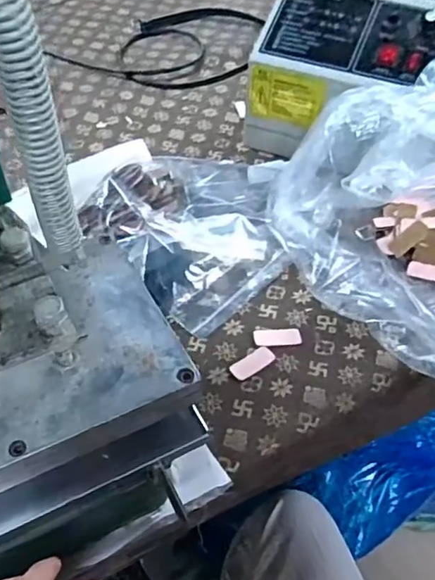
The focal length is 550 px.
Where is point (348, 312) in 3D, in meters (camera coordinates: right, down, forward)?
(0.147, 0.029, 0.624)

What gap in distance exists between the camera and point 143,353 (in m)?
0.416

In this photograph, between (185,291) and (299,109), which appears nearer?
(185,291)

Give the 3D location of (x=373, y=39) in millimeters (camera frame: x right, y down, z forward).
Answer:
(188, -298, 706)

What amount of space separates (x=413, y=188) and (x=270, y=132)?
0.258 m

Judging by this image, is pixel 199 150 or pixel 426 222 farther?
pixel 199 150

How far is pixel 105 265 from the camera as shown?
1.564 feet

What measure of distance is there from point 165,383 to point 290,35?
1.701 feet

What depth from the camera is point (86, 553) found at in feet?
1.466

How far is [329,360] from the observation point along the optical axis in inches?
22.93

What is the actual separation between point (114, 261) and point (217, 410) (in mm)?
182

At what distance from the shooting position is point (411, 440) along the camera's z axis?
2.921ft

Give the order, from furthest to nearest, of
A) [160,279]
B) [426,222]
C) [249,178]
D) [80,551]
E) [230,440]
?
[249,178]
[426,222]
[160,279]
[230,440]
[80,551]

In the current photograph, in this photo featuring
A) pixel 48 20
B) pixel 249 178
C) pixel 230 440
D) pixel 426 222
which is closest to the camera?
pixel 230 440

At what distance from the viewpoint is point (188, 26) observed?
100.3 cm

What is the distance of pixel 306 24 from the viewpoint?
726mm

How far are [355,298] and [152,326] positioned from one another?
0.286 m

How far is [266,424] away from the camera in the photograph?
0.529 meters

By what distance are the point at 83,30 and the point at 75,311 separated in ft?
2.365

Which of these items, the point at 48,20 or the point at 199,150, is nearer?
the point at 199,150

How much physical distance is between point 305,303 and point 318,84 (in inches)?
10.93

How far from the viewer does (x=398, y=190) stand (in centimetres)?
60.4

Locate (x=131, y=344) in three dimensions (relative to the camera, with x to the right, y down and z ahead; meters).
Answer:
(-0.068, 0.045, 0.422)
